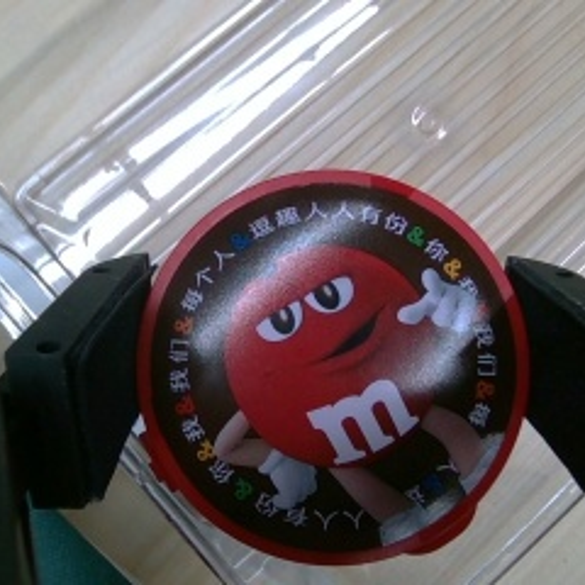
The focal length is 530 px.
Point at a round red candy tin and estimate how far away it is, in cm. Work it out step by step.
Location: (332, 359)
Opposite edges: (140, 368), (527, 368)
Size in pixels = 527 - 140 = 387 px
Actual size ≈ 6.3 cm
Depth = focal length · actual size / size in pixels = 530 · 6.3 / 387 = 8.6 cm
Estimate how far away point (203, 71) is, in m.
0.188
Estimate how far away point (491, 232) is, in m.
0.185
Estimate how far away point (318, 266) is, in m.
0.086
